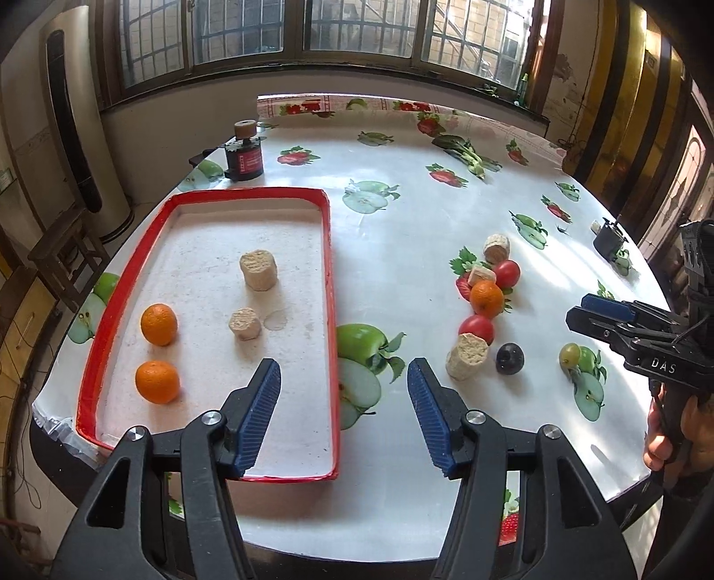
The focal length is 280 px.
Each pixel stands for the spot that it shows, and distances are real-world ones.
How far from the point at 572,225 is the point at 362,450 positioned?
571 mm

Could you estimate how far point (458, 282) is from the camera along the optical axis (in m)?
0.28

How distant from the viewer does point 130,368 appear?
7.10 inches

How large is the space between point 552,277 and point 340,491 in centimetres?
35.9

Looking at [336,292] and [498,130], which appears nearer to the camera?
[336,292]

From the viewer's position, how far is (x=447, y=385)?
20.3cm

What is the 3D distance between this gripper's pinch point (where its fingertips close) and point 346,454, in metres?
0.09

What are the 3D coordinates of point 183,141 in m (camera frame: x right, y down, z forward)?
(-0.992, -0.936, 1.304)

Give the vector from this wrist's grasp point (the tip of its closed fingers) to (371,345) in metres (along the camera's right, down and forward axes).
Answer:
(0.023, 0.009, 0.092)

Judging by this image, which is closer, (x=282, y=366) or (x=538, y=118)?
(x=282, y=366)

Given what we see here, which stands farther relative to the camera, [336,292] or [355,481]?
[336,292]

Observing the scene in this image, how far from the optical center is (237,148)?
34.6cm

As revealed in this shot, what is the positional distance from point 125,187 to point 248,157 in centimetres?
200.8

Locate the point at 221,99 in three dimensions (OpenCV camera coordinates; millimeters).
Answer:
(-667, -1058, 1124)

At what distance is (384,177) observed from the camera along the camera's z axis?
410mm

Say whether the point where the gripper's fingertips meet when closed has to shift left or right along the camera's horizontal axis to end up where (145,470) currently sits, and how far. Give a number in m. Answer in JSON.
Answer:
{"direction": "left", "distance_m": 0.054}

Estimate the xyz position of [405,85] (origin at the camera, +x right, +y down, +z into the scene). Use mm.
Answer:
(305, -1008, 1038)

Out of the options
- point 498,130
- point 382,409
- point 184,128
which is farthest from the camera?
point 184,128

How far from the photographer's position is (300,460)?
0.16 meters

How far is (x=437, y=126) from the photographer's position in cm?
57.5

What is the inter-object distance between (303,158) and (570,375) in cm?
51.0

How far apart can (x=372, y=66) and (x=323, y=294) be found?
1.34 metres

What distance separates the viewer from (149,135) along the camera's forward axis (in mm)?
1226

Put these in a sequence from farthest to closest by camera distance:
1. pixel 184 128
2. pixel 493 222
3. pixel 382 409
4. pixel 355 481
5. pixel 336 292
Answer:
pixel 184 128, pixel 493 222, pixel 336 292, pixel 382 409, pixel 355 481

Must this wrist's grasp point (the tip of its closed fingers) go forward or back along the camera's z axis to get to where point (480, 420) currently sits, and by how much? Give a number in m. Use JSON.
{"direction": "back", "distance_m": 0.059}

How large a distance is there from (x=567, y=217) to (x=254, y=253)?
59.8 centimetres

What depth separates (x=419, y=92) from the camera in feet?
3.46
